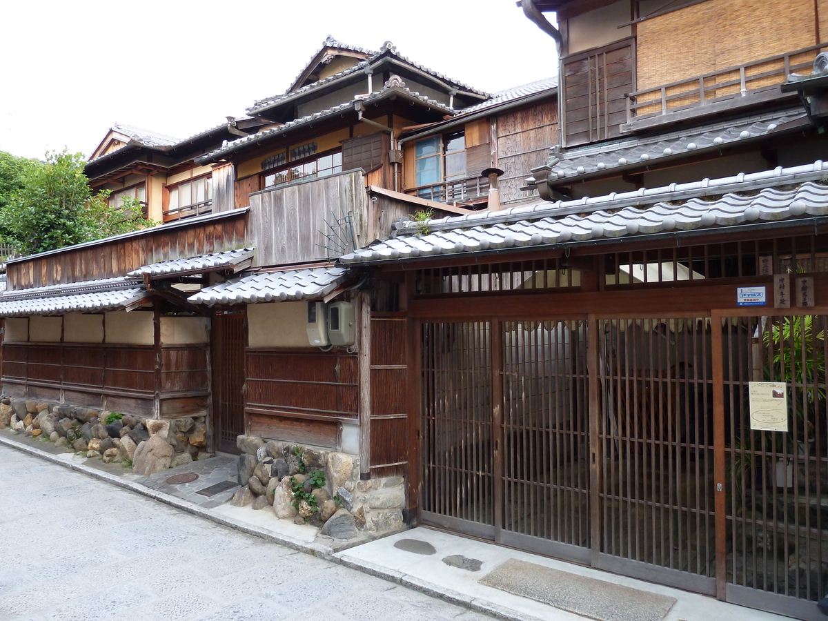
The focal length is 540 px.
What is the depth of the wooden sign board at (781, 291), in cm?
533.2
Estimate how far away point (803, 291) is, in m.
5.273
